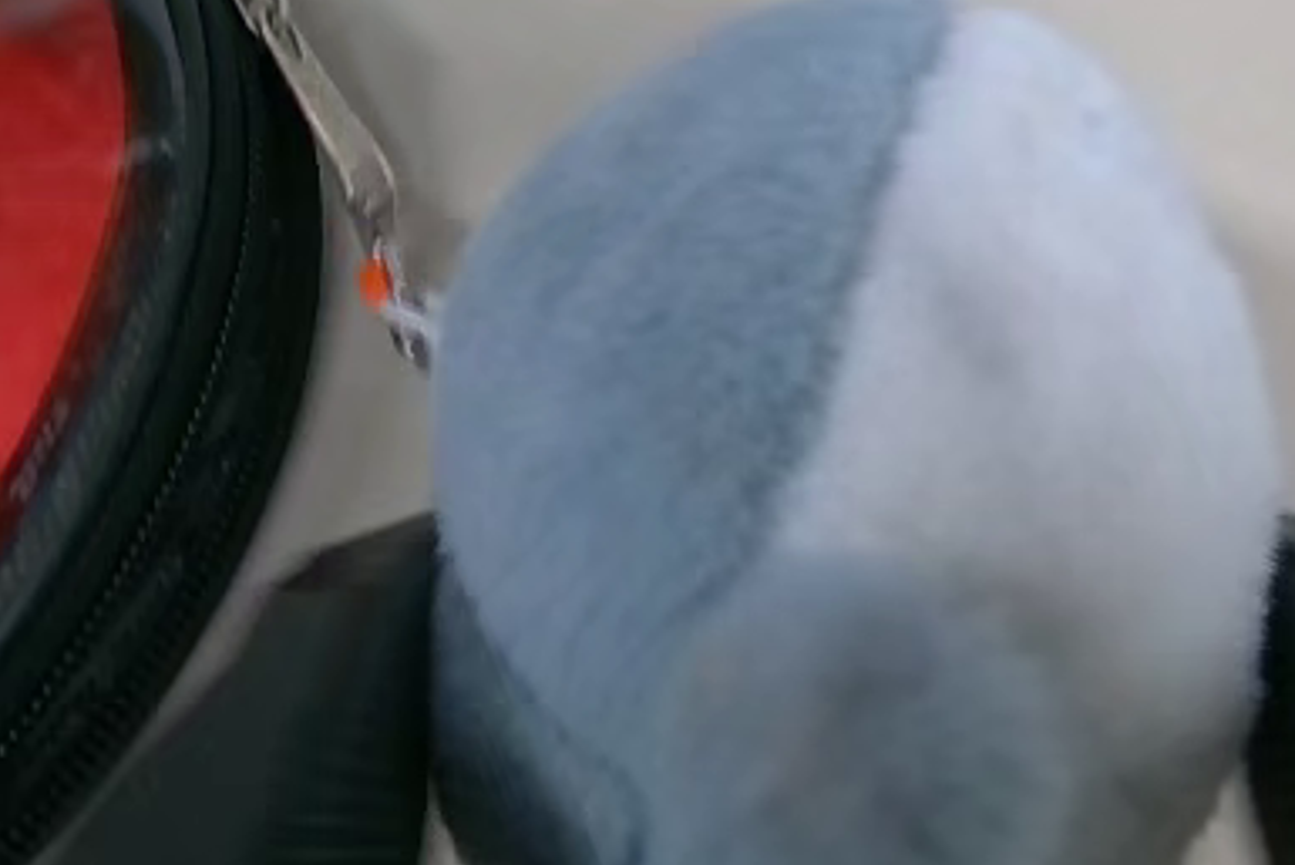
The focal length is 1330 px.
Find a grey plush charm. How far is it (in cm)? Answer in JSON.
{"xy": [866, 540], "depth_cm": 7.1}
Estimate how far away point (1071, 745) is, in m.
0.07
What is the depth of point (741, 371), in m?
0.08
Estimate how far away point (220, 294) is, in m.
0.15
